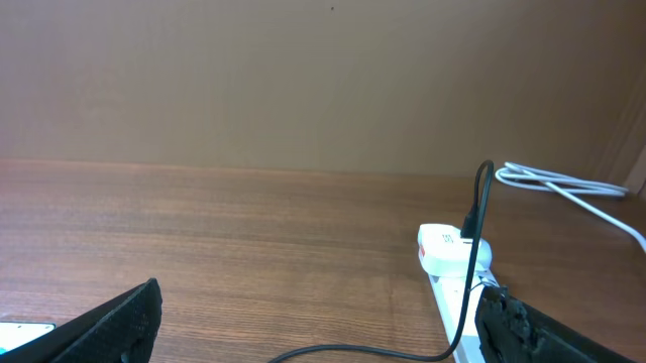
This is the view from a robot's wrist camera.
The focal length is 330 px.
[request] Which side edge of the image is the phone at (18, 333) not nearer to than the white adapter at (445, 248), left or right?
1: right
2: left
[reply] 1
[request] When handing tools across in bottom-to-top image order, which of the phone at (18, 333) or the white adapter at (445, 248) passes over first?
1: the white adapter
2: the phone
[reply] 2
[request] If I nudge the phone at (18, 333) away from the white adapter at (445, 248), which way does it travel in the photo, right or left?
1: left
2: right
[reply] 1
